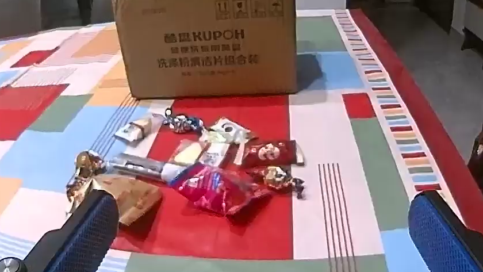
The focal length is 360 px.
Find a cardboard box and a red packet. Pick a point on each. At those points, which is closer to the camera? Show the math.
Cardboard box: pixel (192, 31), depth ≈ 43.6 cm
Red packet: pixel (259, 153), depth ≈ 34.9 cm
Comparison: 34.9 < 43.6
Answer: red packet
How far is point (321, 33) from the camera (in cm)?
69.1
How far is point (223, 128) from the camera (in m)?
0.402
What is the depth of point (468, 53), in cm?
233.5
